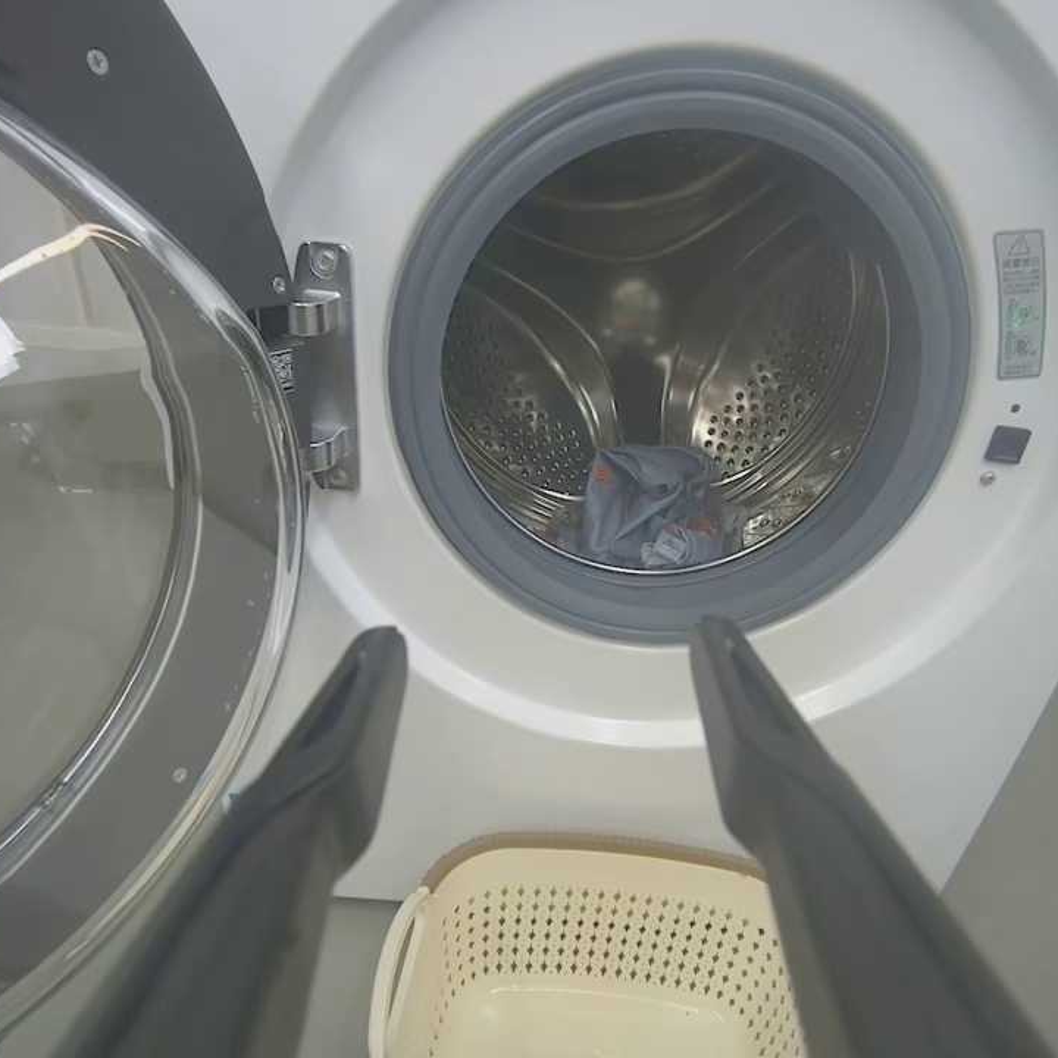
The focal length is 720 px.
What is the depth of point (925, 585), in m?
0.461
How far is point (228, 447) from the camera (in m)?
0.261
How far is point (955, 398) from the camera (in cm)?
40.6
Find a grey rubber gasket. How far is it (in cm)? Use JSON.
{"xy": [676, 90], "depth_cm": 34.2}
